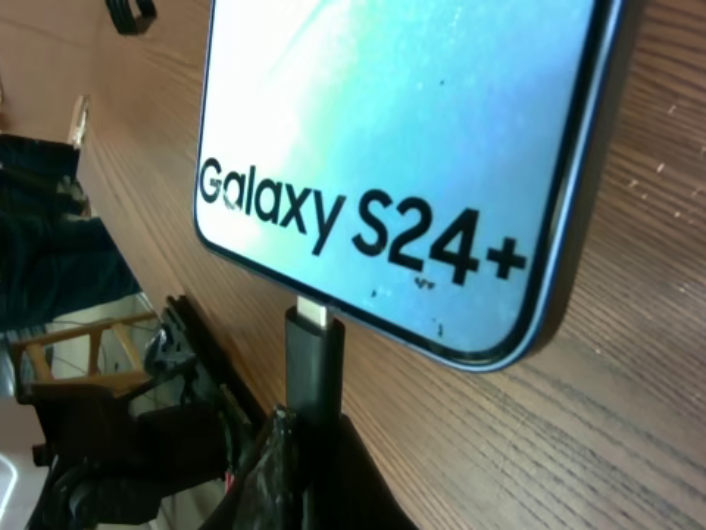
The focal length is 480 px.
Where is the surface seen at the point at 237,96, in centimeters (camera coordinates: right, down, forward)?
(-2.1, -3.0, 8.4)

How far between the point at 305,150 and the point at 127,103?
60.8 centimetres

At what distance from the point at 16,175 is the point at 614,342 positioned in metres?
4.16

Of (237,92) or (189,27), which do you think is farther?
(189,27)

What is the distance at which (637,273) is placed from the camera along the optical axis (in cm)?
20.3

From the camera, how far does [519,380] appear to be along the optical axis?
0.781 feet

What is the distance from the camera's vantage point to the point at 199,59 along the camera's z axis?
45.5 cm

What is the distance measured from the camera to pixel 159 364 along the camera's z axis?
1.433 feet

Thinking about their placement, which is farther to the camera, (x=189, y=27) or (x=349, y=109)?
(x=189, y=27)

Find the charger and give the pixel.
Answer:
(314, 361)

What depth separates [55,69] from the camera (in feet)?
2.14

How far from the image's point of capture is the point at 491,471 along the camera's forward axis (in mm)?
248

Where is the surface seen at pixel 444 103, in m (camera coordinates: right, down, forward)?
(0.012, -0.021, 0.062)

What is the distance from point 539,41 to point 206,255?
425 mm

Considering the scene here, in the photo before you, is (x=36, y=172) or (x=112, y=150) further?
(x=36, y=172)

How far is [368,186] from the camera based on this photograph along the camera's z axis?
0.07m

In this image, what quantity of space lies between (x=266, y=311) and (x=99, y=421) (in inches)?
5.63

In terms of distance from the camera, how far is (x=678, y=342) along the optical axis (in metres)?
0.19
